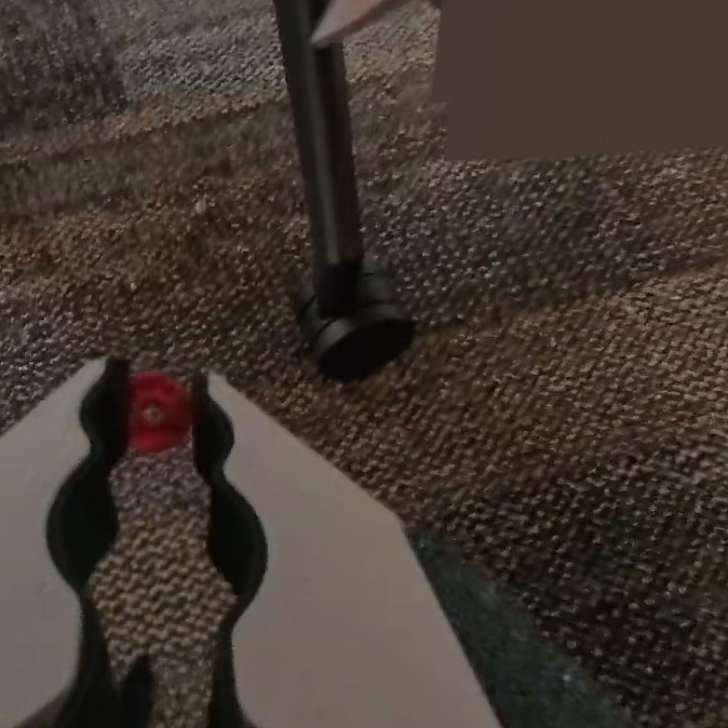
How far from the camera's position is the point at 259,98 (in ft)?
1.969

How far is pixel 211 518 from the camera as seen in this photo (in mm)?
104

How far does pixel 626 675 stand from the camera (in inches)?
16.27

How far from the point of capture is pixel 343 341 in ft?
1.428

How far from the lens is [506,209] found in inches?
22.68
